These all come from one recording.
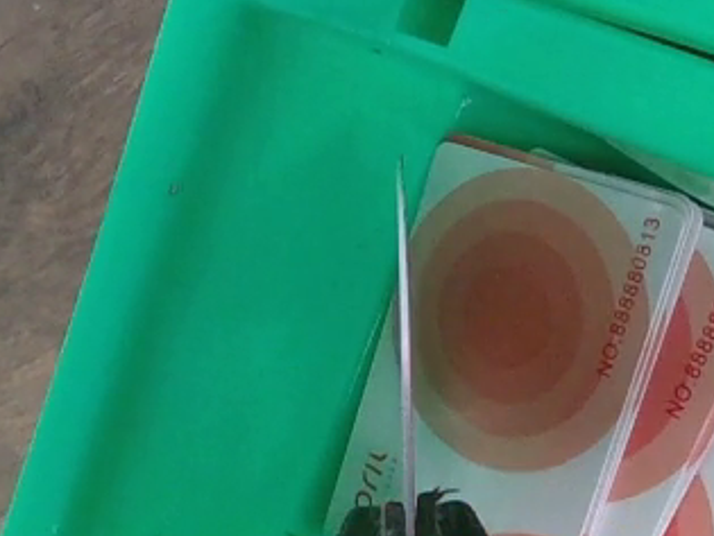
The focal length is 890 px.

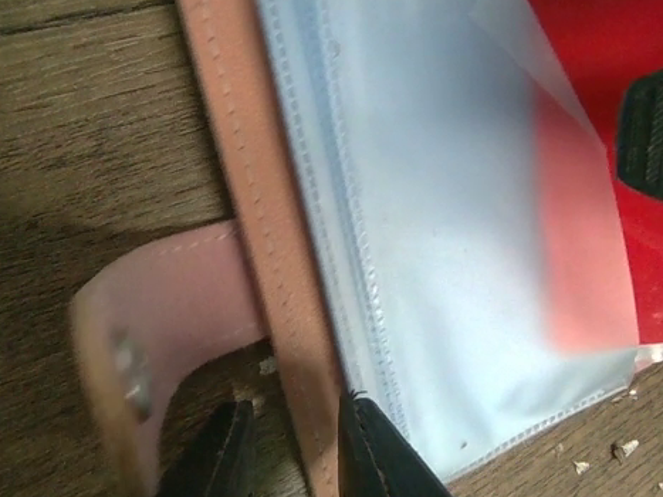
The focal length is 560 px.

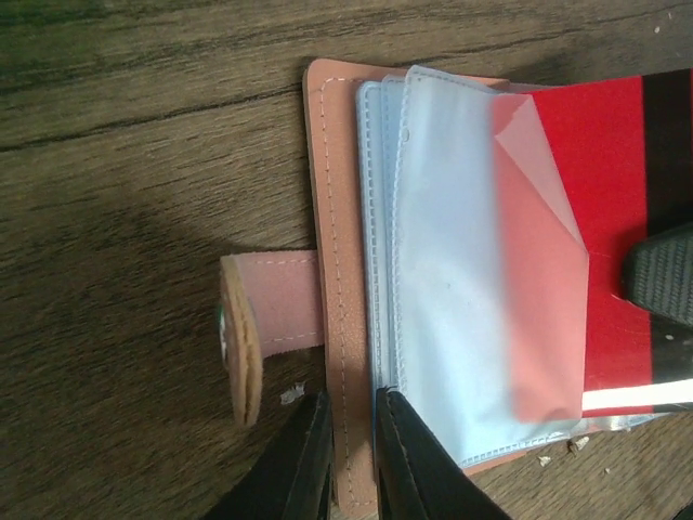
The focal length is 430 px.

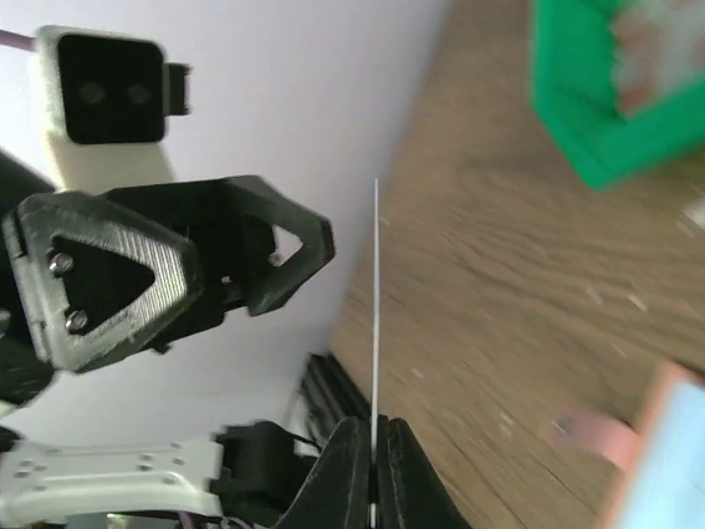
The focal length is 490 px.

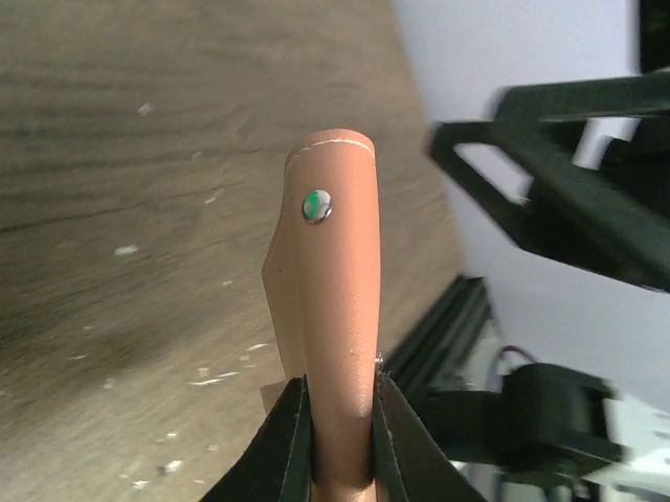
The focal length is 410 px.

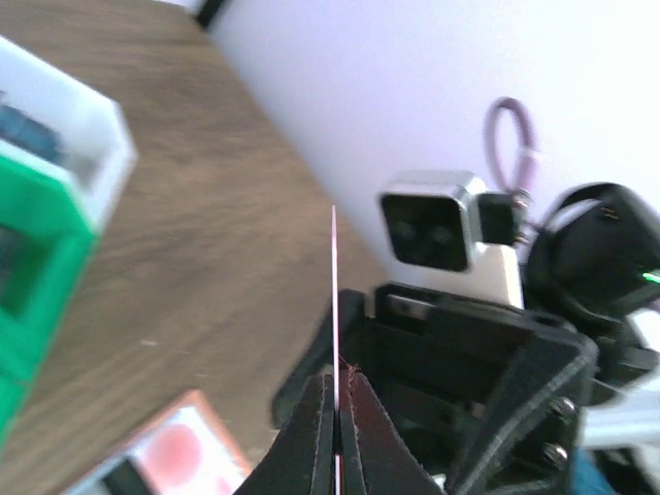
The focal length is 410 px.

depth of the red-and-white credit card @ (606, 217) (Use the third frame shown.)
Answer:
roughly 4 inches
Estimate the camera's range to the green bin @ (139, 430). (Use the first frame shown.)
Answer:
roughly 5 inches
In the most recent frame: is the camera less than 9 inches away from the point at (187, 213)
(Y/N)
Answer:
N
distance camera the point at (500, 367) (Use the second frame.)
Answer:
roughly 4 inches
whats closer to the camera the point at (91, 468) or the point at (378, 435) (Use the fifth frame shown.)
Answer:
the point at (378, 435)
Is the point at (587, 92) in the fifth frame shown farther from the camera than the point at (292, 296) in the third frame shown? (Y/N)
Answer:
Y
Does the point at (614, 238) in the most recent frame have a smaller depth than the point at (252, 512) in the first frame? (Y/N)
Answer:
N
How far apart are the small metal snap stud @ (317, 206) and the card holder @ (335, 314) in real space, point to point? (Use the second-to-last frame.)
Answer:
roughly 1 inch
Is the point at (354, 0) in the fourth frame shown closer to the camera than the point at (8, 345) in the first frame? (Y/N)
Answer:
N
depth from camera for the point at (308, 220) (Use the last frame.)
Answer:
roughly 26 inches
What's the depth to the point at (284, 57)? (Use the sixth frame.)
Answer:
roughly 30 inches
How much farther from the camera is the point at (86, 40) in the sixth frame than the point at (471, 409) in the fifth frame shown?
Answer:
6 inches
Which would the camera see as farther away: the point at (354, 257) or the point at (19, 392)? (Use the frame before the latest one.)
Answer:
the point at (19, 392)
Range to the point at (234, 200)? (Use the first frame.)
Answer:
roughly 5 inches
